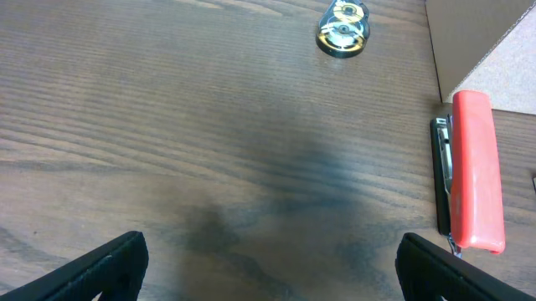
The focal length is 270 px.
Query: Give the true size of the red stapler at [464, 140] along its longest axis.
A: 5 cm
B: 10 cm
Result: B
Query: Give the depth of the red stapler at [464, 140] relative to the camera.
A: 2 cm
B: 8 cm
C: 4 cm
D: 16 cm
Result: D
